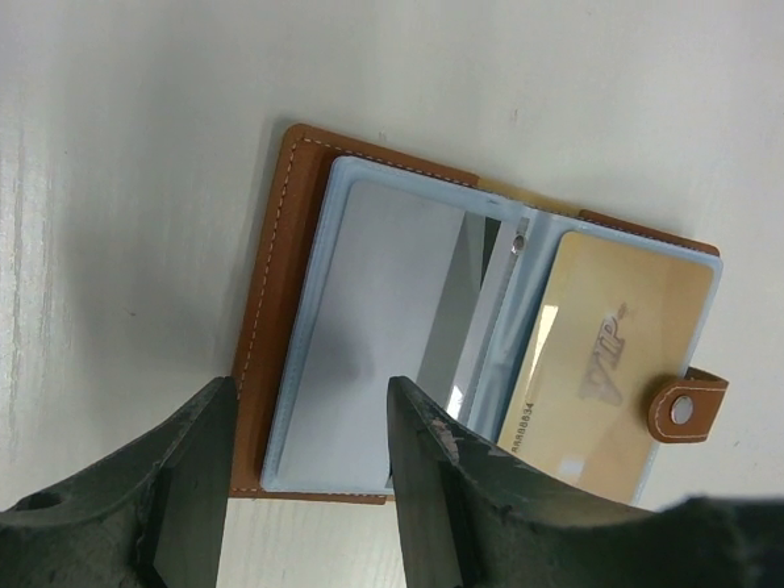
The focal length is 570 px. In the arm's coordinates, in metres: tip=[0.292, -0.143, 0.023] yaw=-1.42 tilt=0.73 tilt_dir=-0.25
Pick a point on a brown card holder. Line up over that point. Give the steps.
Brown card holder: at (315, 145)
Spot straight below the gripper: (303, 380)
Error right in the picture ~ 0.004 m
Error up in the picture ~ 0.062 m
Picture right, in the arm's axes = (cos(yaw), sin(yaw)) = (cos(-1.42), sin(-1.42)) = (0.150, -0.989)
Picture up, in the arm's axes = (-sin(yaw), cos(yaw)) = (0.989, 0.150)
Move = error right * picture right + error up * picture up = 0.004 * (0.150, -0.989) + 0.062 * (0.989, 0.150) = (0.062, 0.005) m
Goal = tip + move = (0.292, -0.143) + (0.062, 0.005) = (0.354, -0.138) m
Distance to move = sqrt(0.062**2 + 0.005**2) = 0.062 m
Lined up before moving (within 0.02 m)? 0.062 >= 0.02, so no
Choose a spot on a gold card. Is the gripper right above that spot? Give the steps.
Gold card: at (624, 296)
Spot straight below the gripper: (303, 380)
Error right in the picture ~ 0.108 m
Error up in the picture ~ 0.016 m
Picture right, in the arm's axes = (cos(yaw), sin(yaw)) = (cos(-1.42), sin(-1.42)) = (0.150, -0.989)
Picture up, in the arm's axes = (-sin(yaw), cos(yaw)) = (0.989, 0.150)
Move = error right * picture right + error up * picture up = 0.108 * (0.150, -0.989) + 0.016 * (0.989, 0.150) = (0.032, -0.104) m
Goal = tip + move = (0.292, -0.143) + (0.032, -0.104) = (0.324, -0.247) m
Distance to move = sqrt(0.032**2 + (-0.104)**2) = 0.109 m
Lined up (within 0.02 m)? 0.109 >= 0.02, so no
